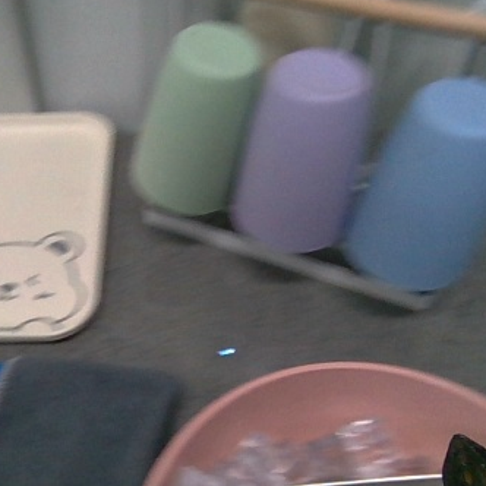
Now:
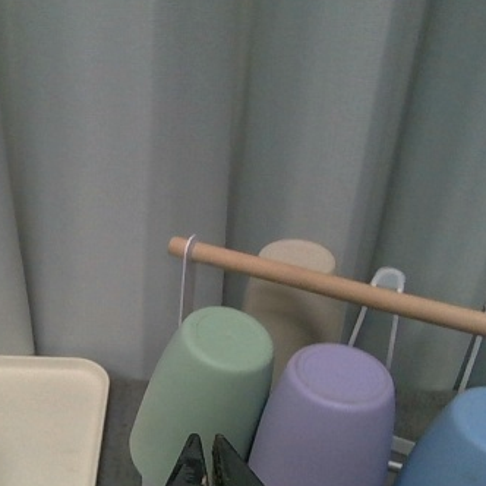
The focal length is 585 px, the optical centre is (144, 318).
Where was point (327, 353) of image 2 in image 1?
[309, 56]
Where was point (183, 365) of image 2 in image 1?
[178, 76]
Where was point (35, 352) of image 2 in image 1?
[41, 108]
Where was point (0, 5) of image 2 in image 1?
out of view
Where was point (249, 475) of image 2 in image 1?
on the gripper
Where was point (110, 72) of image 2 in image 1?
out of view
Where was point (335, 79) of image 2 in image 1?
out of view
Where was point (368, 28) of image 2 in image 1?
out of view
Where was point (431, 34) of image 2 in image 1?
out of view
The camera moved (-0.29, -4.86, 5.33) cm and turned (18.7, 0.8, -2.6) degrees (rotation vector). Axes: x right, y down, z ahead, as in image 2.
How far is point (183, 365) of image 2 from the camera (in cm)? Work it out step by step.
In image 1: (178, 76)
Lens distortion: small
Corrected for the turn = (178, 76) rotated by (-18.7, -0.8, 2.6) degrees = (174, 281)
Disparity in y = 281 - 365 = -84 px
Pixels from centre = 281 - 318 = -37 px
Depth = (focal length × move down - pixels from centre × move ahead) / disparity = (585 × (-4.86) - (-37) × 5.33) / (-84) = (-2843.1 - (-197.21)) / (-84) = -2645.89 / (-84) = 31.5 cm
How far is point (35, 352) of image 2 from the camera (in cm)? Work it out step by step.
In image 1: (41, 108)
Lens distortion: small
Corrected for the turn = (41, 108) rotated by (-18.7, -0.8, 2.6) degrees = (44, 303)
Disparity in y = 303 - 352 = -49 px
Pixels from centre = 303 - 318 = -15 px
Depth = (focal length × move down - pixels from centre × move ahead) / disparity = (585 × (-4.86) - (-15) × 5.33) / (-49) = (-2843.1 - (-79.95)) / (-49) = -2763.15 / (-49) = 56.4 cm
